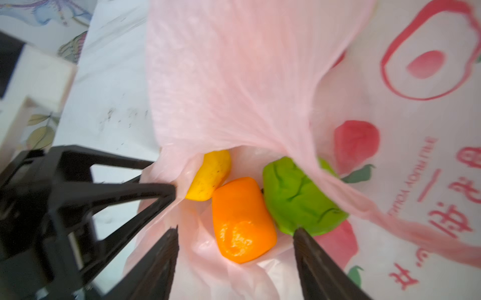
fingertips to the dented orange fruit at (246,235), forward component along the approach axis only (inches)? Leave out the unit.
1.2
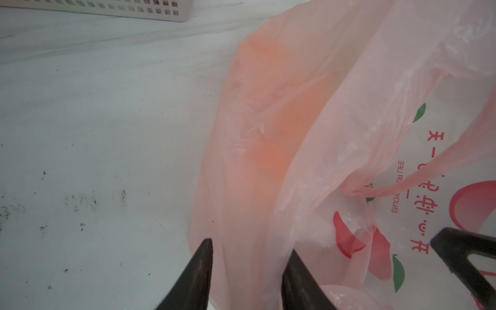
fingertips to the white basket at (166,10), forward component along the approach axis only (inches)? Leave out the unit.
8.7
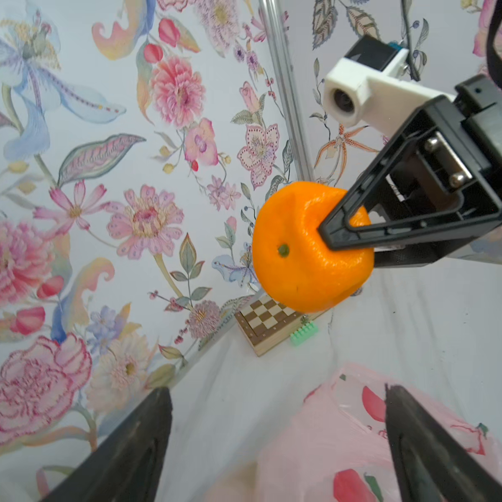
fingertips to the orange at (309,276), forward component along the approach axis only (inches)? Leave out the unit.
2.5
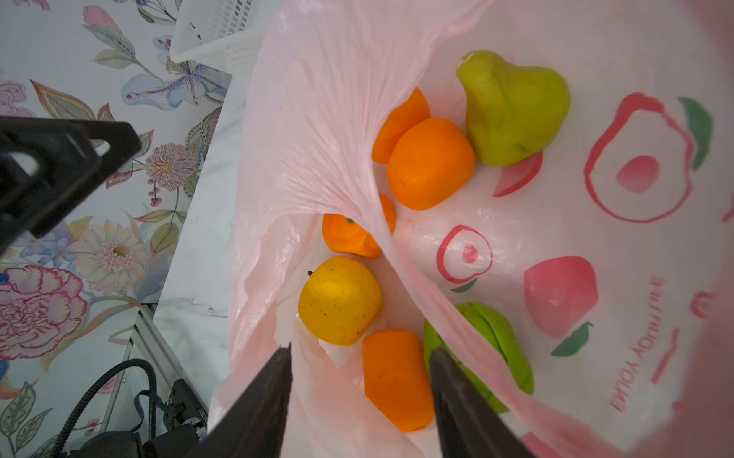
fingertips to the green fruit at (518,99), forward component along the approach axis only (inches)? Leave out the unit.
5.1
